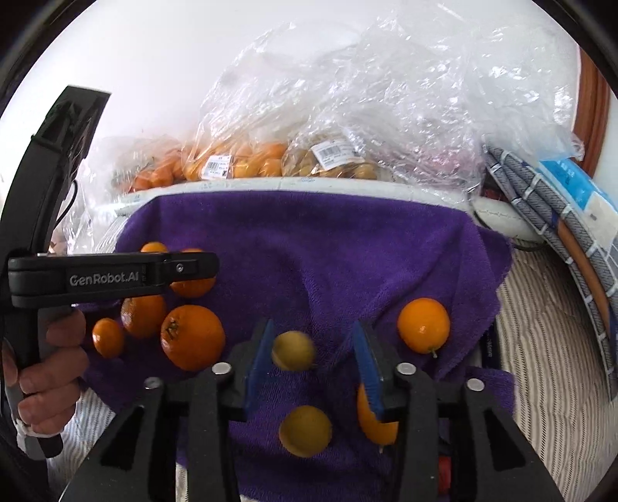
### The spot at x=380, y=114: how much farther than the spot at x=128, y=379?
88 mm

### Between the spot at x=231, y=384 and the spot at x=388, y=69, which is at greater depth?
The spot at x=388, y=69

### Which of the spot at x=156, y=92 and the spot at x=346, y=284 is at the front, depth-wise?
The spot at x=346, y=284

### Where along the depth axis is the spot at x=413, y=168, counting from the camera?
198 mm

